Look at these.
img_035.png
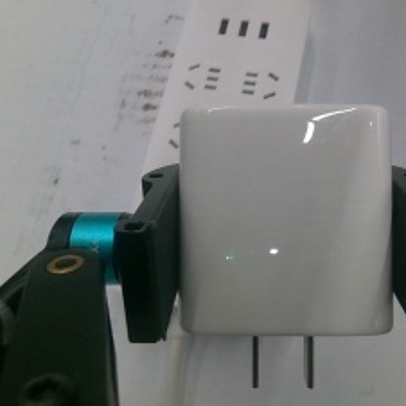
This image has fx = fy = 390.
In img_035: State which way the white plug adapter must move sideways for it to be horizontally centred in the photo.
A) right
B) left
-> B
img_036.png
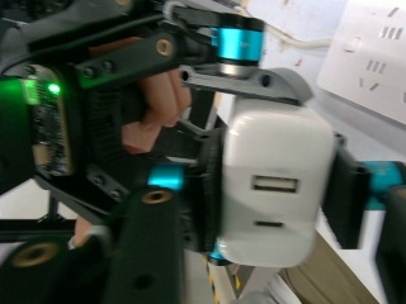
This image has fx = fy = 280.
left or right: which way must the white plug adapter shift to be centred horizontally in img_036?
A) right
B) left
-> B
